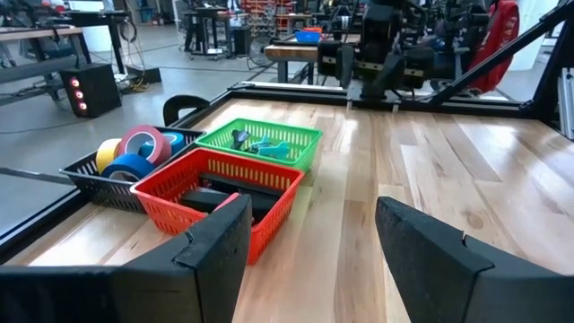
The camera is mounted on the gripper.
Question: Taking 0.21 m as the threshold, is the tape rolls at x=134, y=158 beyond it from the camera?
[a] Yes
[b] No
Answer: a

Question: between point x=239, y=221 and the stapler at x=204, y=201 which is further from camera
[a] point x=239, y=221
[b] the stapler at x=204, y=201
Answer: b

